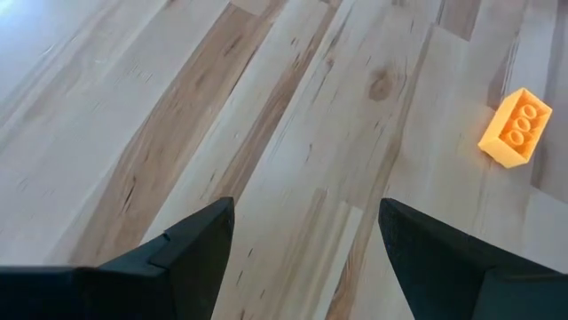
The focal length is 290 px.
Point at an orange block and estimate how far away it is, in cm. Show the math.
Location: (511, 137)
Edges: (498, 162), (535, 96)
Span in the image = √((535 - 498)² + (162 - 96)²) = 76 px
True span ≈ 6.8 cm
Distance from the camera = focal length × true span / span in the image = 290 × 6.8 / 76 = 25.9 cm
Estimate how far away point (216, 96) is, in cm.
22.7
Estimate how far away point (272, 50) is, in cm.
24.7
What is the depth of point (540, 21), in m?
0.315
